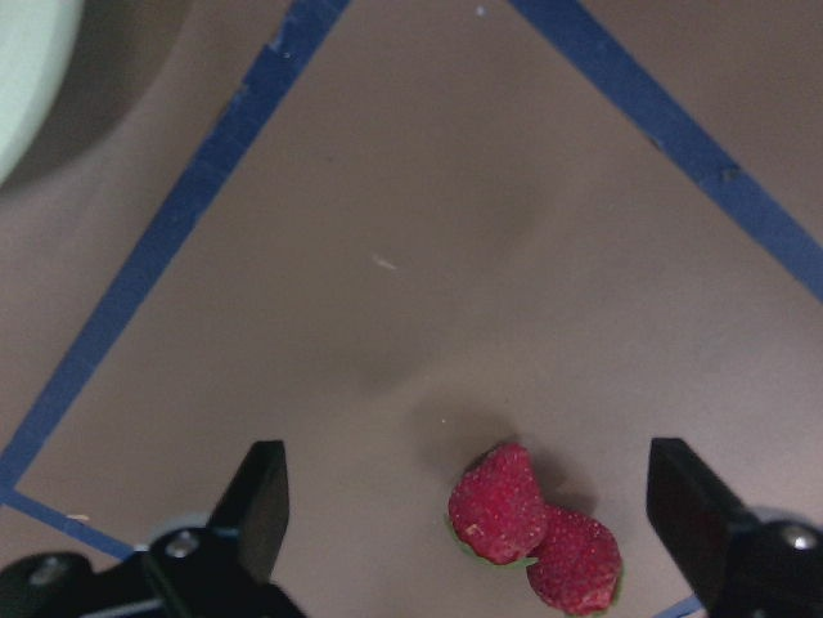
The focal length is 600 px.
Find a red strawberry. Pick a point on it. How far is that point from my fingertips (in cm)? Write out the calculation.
Where the fingertips would meet: at (465, 453), depth ~ 15.9 cm
Red strawberry: at (495, 502), depth ~ 18.2 cm
Forward = object depth - fingertip depth = 18.2 - 15.9 = 2.3 cm
Right of the fingertips ~ 1.1 cm
Down from the fingertips ~ 2.0 cm
Distance = sqrt(forward**2 + right**2 + down**2) = sqrt(2.3**2 + 1.1**2 + 2.0**2) = 3.2 cm
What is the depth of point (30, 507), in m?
0.221
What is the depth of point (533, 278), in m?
0.165
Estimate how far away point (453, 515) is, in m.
0.189
